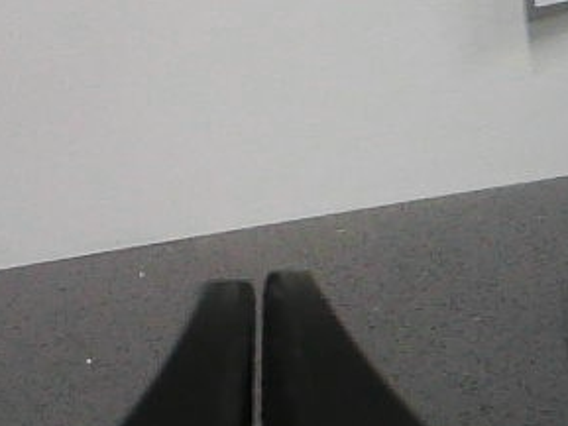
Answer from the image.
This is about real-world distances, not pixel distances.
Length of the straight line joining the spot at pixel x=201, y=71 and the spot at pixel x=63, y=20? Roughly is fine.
Best guess: 9 cm.
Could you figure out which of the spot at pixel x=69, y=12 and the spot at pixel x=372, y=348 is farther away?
The spot at pixel x=69, y=12, by depth.
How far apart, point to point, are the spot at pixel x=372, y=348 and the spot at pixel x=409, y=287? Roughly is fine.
It comes to 7 cm.
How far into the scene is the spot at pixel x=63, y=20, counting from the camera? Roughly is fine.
Around 61 cm.
